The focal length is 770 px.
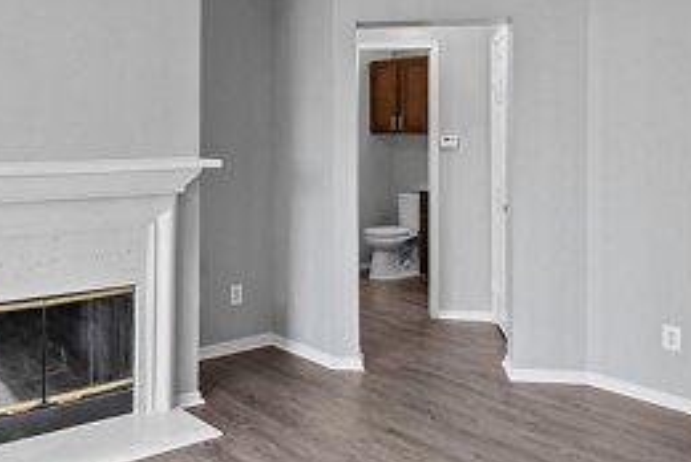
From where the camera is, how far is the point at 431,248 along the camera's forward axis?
5.89 metres

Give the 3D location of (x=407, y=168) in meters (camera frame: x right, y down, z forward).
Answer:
(0.57, -0.63, 7.59)

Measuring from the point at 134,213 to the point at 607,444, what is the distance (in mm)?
2384

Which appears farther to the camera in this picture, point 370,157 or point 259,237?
point 370,157

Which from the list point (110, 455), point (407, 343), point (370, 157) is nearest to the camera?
point (110, 455)

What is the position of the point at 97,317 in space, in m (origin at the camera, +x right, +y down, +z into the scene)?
(-1.20, 0.41, 3.69)

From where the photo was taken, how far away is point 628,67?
4200 mm

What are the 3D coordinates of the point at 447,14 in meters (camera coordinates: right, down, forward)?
(0.57, -1.24, 4.39)

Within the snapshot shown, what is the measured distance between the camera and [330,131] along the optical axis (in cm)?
455

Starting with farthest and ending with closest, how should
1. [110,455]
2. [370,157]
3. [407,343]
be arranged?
[370,157], [407,343], [110,455]

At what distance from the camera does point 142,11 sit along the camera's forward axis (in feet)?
11.8

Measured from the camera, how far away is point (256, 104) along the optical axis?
15.8 ft

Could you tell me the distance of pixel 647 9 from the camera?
161 inches

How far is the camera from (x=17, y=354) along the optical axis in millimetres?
3410

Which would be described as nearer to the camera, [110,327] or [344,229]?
[110,327]

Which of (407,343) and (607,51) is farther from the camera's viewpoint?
(407,343)

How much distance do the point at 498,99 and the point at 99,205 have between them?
9.76ft

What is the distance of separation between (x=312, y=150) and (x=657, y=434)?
2254 millimetres

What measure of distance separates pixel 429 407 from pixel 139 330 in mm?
1514

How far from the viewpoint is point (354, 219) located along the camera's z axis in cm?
464

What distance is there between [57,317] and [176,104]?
46.2 inches

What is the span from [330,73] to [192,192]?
114 cm

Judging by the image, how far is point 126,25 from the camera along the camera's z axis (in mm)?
3540
